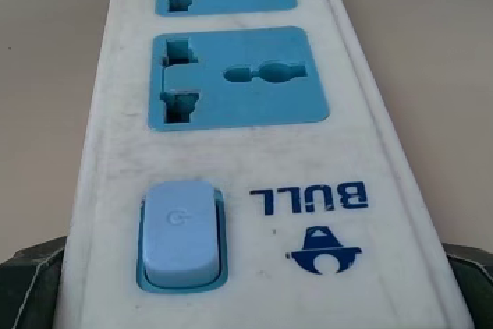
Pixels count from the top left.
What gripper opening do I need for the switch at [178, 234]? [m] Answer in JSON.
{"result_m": 0.010}

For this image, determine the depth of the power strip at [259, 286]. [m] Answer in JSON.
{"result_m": 0.073}

